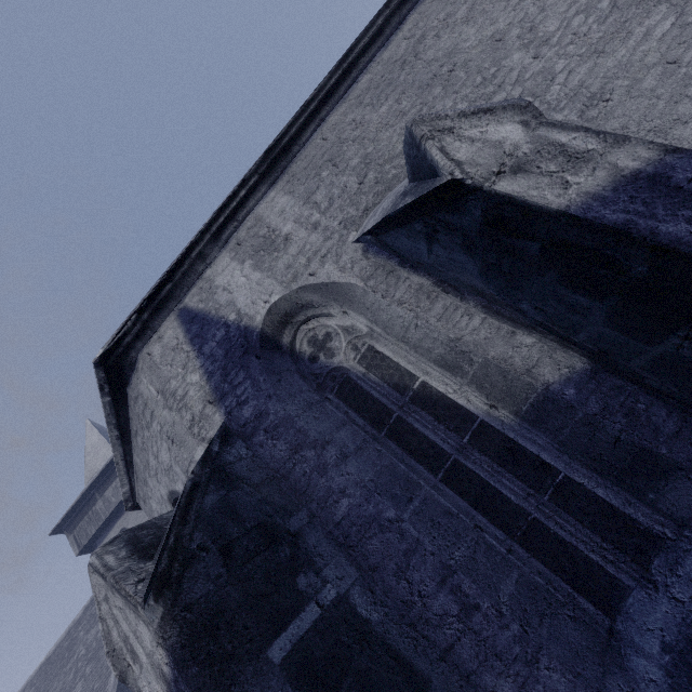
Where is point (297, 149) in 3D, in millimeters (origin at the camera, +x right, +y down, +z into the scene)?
(-582, -2375, 4188)

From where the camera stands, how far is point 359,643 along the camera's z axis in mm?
2041

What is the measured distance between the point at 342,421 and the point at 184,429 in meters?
1.66

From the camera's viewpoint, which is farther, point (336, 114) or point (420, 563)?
point (336, 114)

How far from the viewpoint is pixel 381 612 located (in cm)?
226

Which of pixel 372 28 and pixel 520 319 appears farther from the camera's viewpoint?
pixel 372 28

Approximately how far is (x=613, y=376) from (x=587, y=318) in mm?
547

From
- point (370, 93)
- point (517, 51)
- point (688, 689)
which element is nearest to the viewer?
point (688, 689)

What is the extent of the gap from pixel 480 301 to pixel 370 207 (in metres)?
1.54

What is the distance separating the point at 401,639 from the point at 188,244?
4.11 metres

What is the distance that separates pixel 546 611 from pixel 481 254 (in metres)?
2.34

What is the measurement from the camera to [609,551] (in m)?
2.29

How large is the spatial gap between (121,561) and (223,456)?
0.96 meters

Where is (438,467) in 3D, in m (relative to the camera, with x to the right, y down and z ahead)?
(0.76, 0.99, 2.83)

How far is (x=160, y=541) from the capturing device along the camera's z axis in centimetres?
218

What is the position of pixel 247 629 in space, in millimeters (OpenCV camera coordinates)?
(-533, 1530, 1865)

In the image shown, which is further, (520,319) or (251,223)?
(251,223)

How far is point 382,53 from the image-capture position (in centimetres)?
429

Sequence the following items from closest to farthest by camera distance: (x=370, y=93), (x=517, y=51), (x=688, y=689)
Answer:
(x=688, y=689) → (x=517, y=51) → (x=370, y=93)

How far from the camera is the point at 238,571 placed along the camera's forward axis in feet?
6.93

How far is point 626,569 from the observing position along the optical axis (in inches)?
88.1

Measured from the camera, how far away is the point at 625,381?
2342 millimetres

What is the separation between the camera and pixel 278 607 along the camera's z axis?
2031 mm
